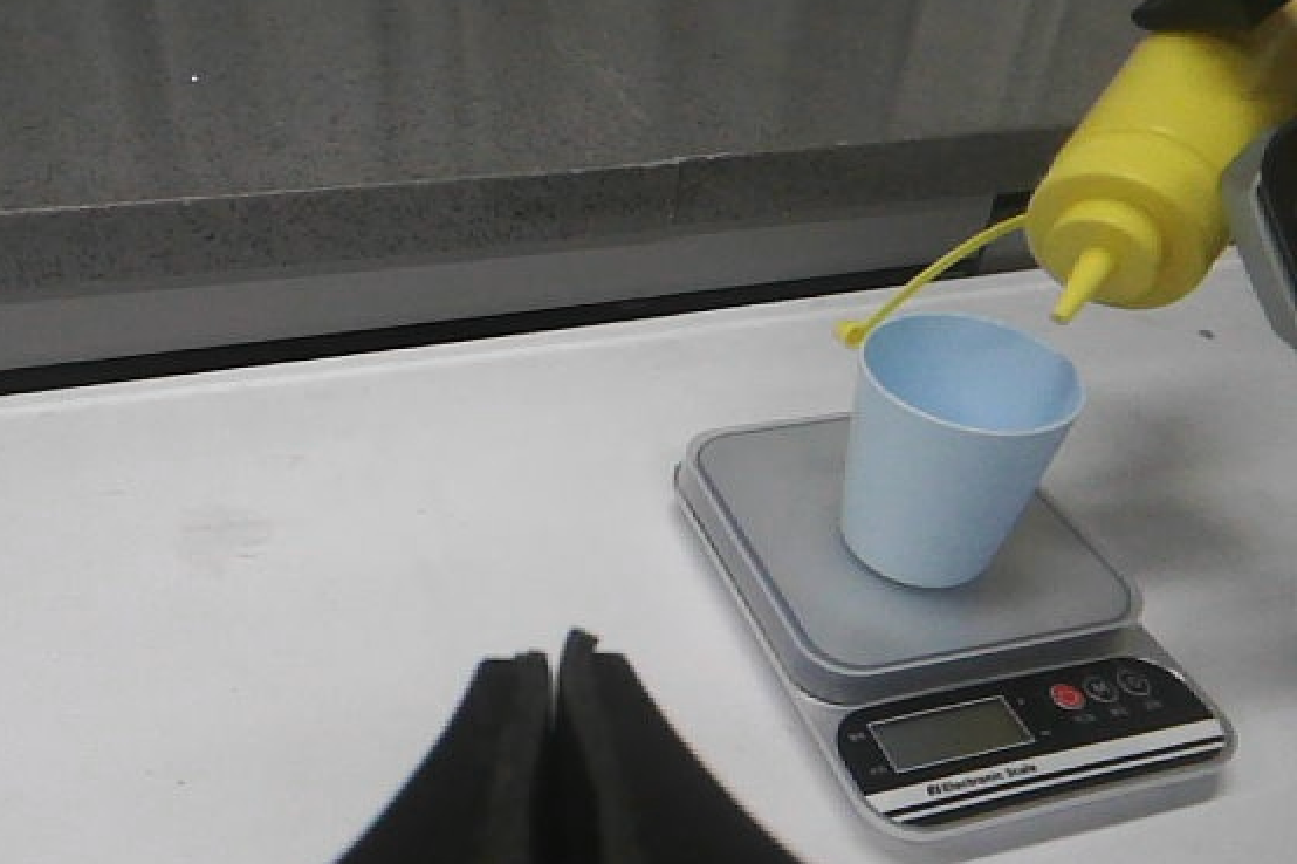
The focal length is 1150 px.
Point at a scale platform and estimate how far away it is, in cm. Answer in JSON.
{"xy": [1012, 694], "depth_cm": 41.6}
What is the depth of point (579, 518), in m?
0.52
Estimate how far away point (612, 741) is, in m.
0.10
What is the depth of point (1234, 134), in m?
0.37
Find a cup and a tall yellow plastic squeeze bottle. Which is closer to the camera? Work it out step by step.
Cup: pixel (965, 401), depth ~ 44.0 cm
Tall yellow plastic squeeze bottle: pixel (1127, 225), depth ~ 37.2 cm
Comparison: 37.2 < 44.0
Answer: tall yellow plastic squeeze bottle
